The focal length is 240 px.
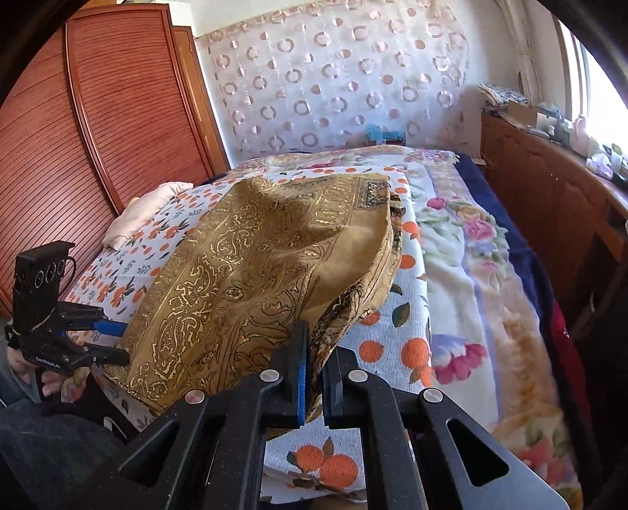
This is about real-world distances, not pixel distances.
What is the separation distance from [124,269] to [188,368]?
0.30 m

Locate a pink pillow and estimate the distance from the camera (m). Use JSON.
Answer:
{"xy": [134, 220], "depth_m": 0.428}

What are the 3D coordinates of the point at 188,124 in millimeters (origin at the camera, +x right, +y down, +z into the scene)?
(-712, -800, 1072)

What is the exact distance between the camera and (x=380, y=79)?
4.560 feet

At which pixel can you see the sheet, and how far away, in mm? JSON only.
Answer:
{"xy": [397, 349], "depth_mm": 160}

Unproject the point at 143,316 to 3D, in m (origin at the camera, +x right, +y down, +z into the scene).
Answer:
(-0.158, 0.046, 0.182)

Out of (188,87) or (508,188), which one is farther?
(508,188)

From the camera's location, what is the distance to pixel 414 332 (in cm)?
16.9

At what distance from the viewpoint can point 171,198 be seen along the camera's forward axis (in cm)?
51.8

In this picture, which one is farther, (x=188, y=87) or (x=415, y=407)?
(x=188, y=87)

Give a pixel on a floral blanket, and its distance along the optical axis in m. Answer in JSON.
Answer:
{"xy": [483, 275], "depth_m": 0.485}

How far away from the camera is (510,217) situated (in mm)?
626

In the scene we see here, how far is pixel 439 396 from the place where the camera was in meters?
0.06

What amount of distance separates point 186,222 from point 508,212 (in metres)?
1.67

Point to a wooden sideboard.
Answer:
(550, 204)

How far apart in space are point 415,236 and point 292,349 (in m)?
0.21

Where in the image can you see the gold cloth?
(251,267)

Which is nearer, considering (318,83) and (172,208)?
(172,208)

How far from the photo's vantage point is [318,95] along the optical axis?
1.59 meters

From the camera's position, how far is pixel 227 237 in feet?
0.83

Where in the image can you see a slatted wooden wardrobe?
(98, 137)

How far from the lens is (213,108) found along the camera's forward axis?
1791mm

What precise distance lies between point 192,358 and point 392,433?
0.15 meters
